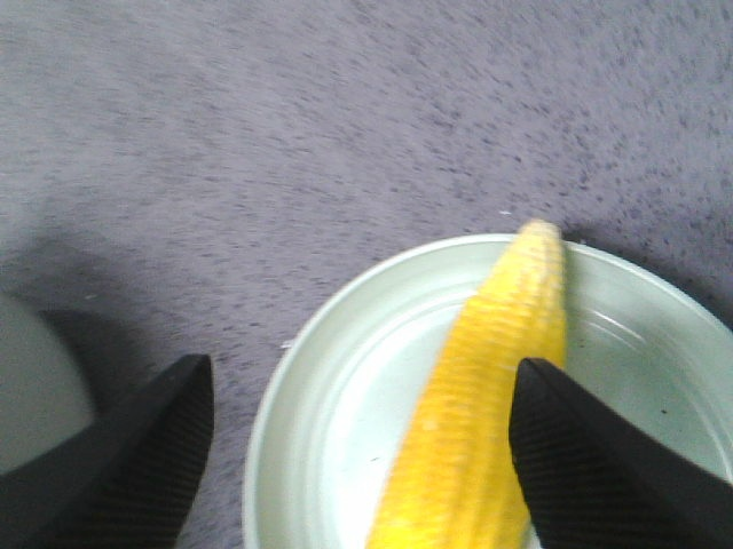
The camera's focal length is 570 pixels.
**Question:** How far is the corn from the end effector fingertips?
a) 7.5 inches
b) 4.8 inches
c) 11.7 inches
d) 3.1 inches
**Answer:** d

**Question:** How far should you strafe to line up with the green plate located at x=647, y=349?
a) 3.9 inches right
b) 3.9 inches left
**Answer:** a

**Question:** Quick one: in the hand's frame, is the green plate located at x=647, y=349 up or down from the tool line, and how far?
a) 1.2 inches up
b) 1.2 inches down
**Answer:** b

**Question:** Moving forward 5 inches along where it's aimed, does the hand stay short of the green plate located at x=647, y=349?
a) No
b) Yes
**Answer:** a

